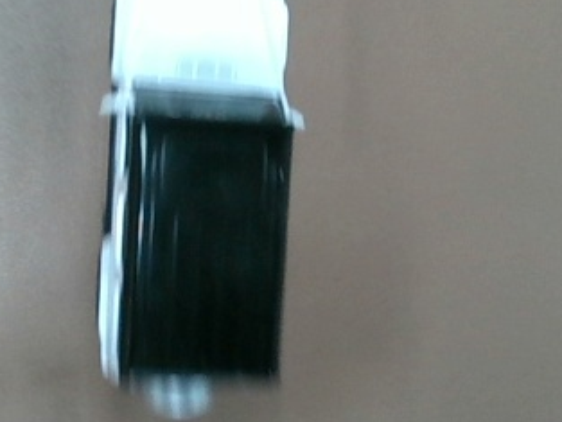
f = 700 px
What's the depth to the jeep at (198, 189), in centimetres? 14.2 cm.
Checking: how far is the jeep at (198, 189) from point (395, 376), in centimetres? 12.6 cm.
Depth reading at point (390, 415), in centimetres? 23.8 cm.
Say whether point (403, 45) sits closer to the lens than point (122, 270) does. No.
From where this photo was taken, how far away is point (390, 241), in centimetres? 23.5 cm.
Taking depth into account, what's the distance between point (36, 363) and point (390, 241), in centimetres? 12.0 cm.
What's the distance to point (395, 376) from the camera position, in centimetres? 23.8 cm.
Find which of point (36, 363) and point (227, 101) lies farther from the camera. Point (36, 363).
